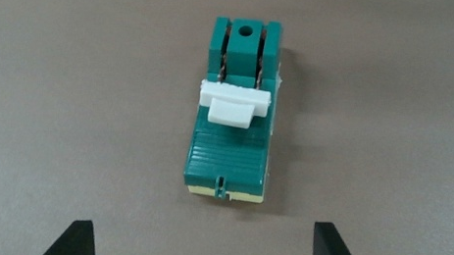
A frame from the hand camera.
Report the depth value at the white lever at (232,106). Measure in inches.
8.0 inches
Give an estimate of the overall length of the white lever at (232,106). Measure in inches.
1.4 inches
